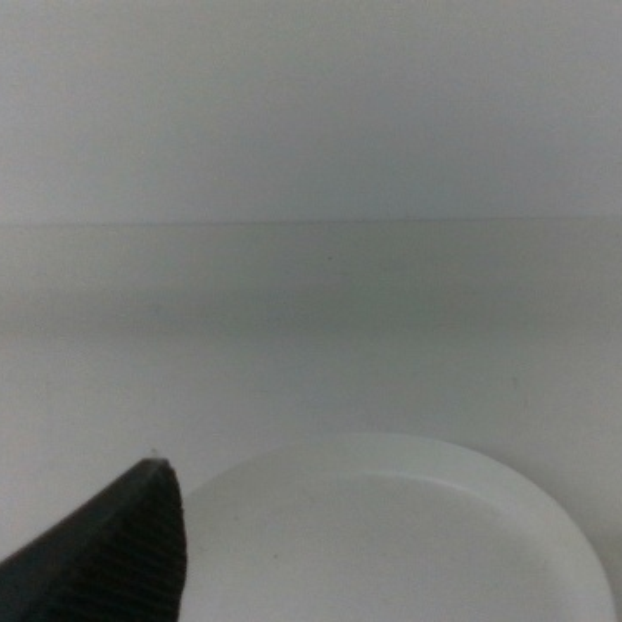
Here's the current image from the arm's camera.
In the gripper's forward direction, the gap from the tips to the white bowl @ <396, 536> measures 17.5 cm.
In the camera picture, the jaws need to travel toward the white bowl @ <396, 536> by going down.
